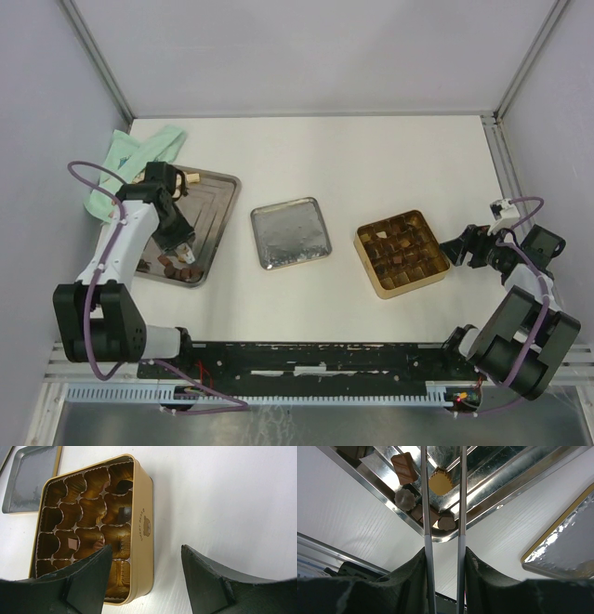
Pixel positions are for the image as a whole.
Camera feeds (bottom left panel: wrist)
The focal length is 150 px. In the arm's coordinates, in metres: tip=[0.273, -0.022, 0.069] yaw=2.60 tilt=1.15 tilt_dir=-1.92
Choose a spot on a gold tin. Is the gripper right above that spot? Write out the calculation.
Gold tin: at (142, 516)
Spot straight below the gripper: (166, 552)
Gap right in the picture ~ -0.023 m
Gap up in the picture ~ 0.047 m
Picture right, in the arm's axes = (cos(yaw), sin(yaw)) = (cos(2.60), sin(2.60)) = (-0.857, 0.516)
Picture up, in the arm's axes = (-sin(yaw), cos(yaw)) = (-0.516, -0.857)
Move = gap right * picture right + gap up * picture up = -0.023 * (-0.857, 0.516) + 0.047 * (-0.516, -0.857) = (-0.005, -0.052) m
New position = tip + move = (0.273, -0.022) + (-0.005, -0.052) = (0.268, -0.074) m
Length of the move = sqrt((-0.005)**2 + (-0.052)**2) = 0.052 m
Lined up (within 0.02 m)? 0.052 >= 0.02, so no
